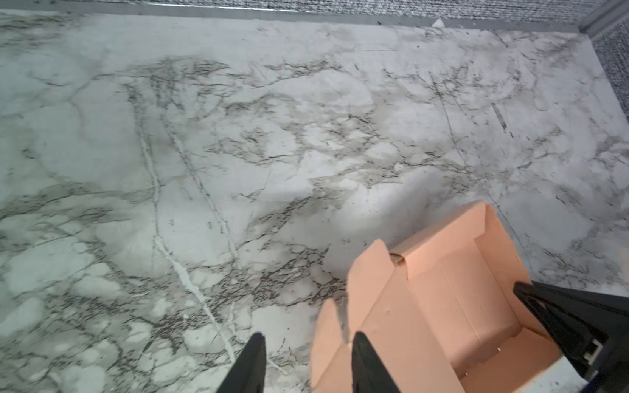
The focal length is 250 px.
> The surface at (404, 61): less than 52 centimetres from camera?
Yes.
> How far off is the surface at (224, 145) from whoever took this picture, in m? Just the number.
0.271
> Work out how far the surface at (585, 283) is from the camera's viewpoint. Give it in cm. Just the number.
34.9
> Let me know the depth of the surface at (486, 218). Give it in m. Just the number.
0.265
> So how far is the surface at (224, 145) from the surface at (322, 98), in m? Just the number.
0.132
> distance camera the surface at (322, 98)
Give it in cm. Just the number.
31.8
